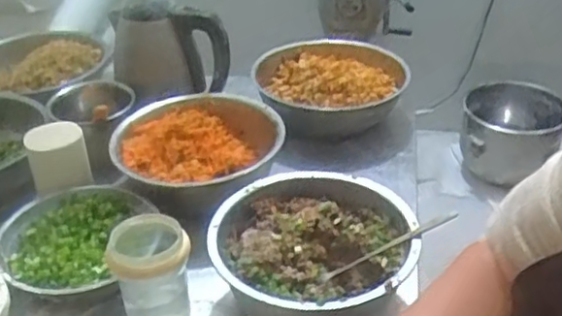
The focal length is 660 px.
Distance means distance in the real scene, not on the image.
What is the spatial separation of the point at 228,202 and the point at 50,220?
0.250m

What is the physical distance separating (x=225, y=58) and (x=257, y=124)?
169 mm

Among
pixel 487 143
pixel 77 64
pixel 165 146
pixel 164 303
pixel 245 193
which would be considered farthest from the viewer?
pixel 487 143

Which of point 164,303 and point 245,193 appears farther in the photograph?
point 245,193

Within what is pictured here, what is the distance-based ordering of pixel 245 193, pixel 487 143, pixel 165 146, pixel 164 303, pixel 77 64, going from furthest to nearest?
pixel 487 143, pixel 77 64, pixel 165 146, pixel 245 193, pixel 164 303

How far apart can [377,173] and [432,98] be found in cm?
127.7

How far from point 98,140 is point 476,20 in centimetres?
159.1

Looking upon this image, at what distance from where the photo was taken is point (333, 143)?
3.693ft

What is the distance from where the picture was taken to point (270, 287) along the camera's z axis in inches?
28.93

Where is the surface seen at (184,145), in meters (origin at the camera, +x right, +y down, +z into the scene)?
(-0.145, -0.018, 0.998)

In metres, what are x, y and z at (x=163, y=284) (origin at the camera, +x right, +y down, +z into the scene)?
(-0.130, 0.140, 0.727)

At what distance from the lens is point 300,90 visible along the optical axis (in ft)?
3.668

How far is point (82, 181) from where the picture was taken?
0.958 metres

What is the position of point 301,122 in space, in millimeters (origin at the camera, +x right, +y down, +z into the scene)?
(31, -55, 1030)

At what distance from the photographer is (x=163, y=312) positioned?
73.5 centimetres

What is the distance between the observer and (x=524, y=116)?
2.133m

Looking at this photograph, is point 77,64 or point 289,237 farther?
point 77,64

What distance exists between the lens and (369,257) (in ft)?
2.469

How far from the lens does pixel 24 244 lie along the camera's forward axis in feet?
2.709

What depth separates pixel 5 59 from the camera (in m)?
1.162

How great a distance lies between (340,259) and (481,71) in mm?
1485

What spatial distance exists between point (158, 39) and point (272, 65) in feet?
0.658

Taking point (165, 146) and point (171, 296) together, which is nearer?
point (171, 296)
